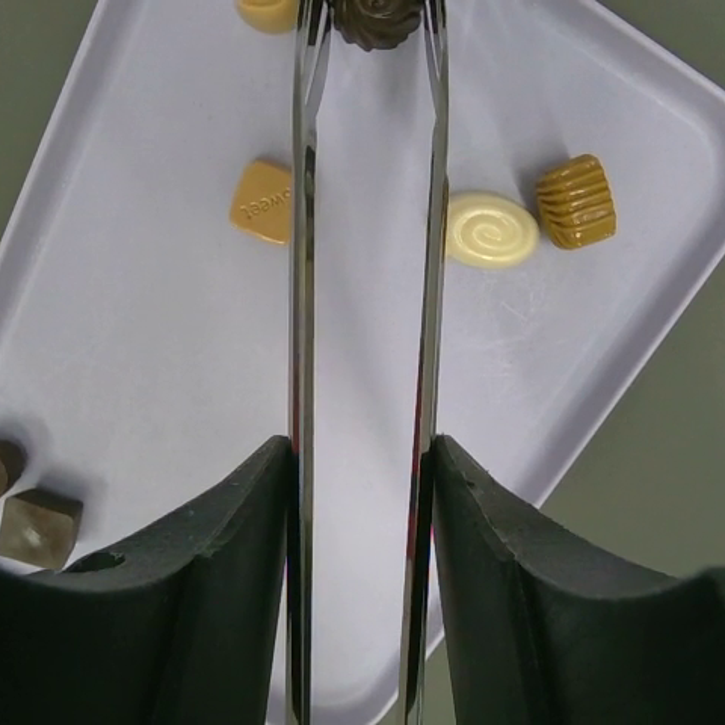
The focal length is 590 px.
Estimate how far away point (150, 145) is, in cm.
20.9
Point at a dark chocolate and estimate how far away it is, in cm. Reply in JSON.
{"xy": [370, 23], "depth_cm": 18.8}
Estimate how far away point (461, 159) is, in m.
0.210
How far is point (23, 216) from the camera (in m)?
0.208
